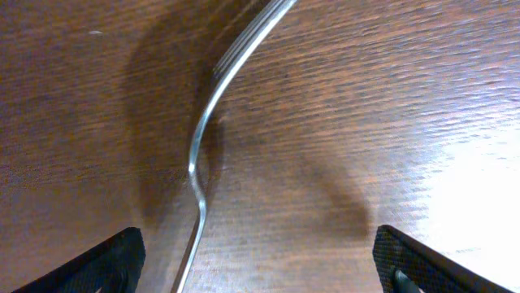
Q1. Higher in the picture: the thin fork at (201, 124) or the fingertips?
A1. the thin fork at (201, 124)

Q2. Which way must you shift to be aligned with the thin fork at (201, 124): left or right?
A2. left

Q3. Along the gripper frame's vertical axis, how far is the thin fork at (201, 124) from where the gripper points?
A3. 40 mm up

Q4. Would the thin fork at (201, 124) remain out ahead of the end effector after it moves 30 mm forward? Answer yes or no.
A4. no

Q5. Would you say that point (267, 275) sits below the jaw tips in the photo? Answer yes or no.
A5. yes

